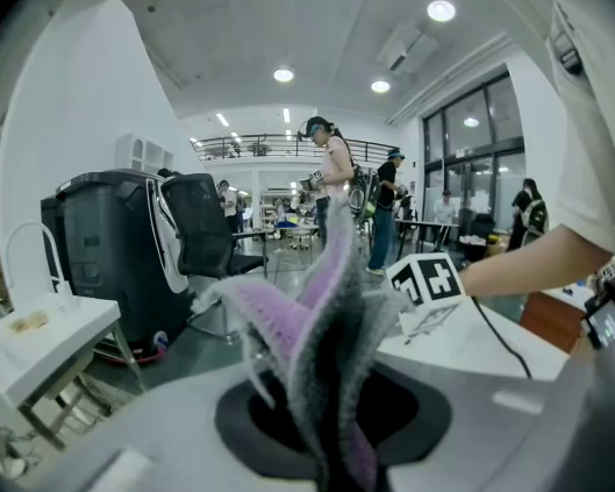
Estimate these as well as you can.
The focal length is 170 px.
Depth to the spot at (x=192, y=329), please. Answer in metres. approximately 1.091 metres
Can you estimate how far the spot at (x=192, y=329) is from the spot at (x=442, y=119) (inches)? approximately 286.2 inches
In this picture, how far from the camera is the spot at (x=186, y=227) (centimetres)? approximately 103.4 centimetres
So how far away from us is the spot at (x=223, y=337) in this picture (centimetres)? approximately 102.0 centimetres
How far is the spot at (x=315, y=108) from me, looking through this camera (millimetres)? approximately 5581 millimetres
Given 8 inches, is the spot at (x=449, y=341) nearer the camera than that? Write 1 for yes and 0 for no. 0
